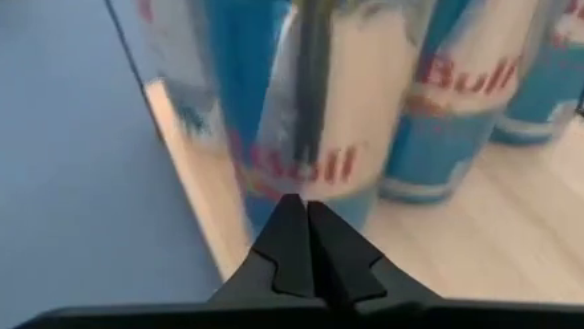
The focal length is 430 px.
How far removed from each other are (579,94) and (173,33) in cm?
16.6

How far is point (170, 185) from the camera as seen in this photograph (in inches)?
10.11

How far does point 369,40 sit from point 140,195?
0.198 m

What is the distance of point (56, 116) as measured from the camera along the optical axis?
0.953ft

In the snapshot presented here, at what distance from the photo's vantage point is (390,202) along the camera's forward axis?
196 millimetres

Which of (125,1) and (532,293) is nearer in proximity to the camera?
(532,293)

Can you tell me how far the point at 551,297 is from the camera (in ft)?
0.567

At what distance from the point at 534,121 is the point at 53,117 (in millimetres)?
291

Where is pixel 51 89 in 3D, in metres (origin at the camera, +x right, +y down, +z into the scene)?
(-0.179, -0.056, 0.304)

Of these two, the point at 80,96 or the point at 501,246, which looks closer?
the point at 501,246

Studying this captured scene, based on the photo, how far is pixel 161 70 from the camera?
0.579 ft

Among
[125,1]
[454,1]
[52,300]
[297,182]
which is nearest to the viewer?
[454,1]

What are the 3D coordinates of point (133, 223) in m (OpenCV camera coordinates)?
(-0.092, 0.034, 0.244)

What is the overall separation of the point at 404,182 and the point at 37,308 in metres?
0.191

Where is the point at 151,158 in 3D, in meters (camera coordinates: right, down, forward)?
(-0.089, -0.004, 0.268)

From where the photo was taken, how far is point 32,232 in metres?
0.243

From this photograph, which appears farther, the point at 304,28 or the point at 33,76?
the point at 33,76

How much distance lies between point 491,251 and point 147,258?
0.168m

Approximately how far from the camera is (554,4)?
11.4cm

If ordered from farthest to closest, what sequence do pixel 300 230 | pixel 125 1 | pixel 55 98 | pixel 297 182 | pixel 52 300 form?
pixel 125 1 → pixel 55 98 → pixel 52 300 → pixel 297 182 → pixel 300 230

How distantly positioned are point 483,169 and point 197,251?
15.0 cm

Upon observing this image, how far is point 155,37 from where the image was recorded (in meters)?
0.159

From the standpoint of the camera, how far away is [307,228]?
0.088 m
